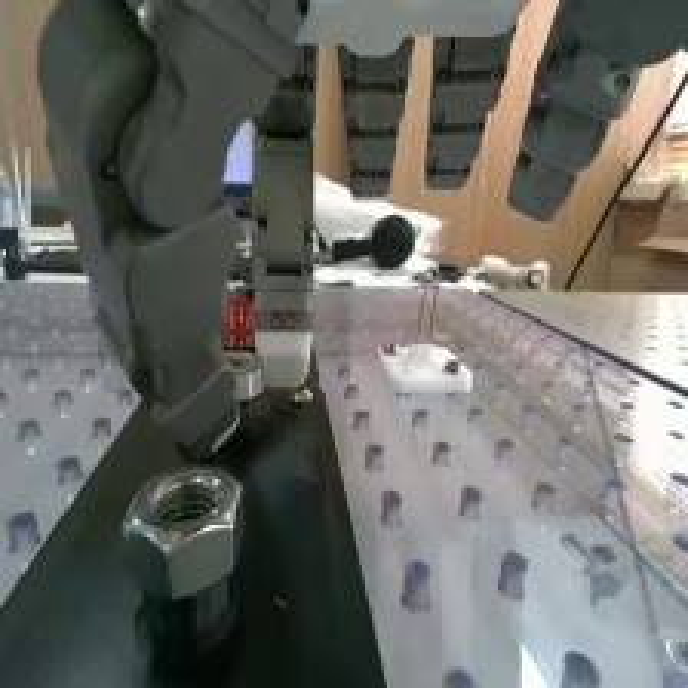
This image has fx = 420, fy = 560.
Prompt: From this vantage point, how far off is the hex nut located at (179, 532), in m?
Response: 0.068 m

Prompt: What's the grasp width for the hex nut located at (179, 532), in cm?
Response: 1.8 cm

